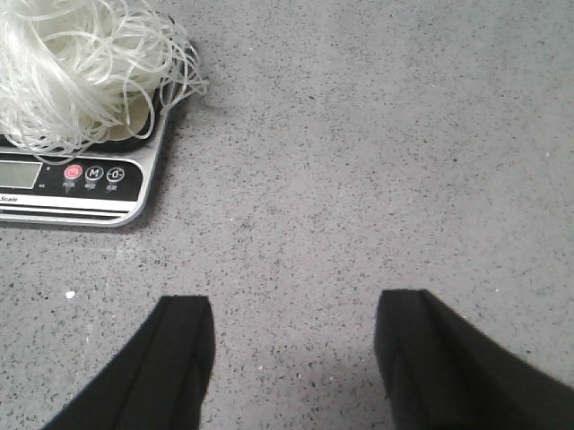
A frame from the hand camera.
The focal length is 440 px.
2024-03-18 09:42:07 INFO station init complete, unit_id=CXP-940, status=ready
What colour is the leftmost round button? The leftmost round button is red.
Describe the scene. A digital scale sits at the upper left of a speckled grey surface, with a tangled pile of pale, shiny strands on top of it. Two dark gripper fingers reach in from the bottom edge, and the rest of the surface is empty.
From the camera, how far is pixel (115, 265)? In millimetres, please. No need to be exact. 295
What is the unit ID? CXP-940
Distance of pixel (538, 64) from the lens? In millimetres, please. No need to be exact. 409
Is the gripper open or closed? The gripper is open, with a wide gap between its two fingers.
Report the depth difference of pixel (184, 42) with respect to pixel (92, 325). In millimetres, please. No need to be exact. 110
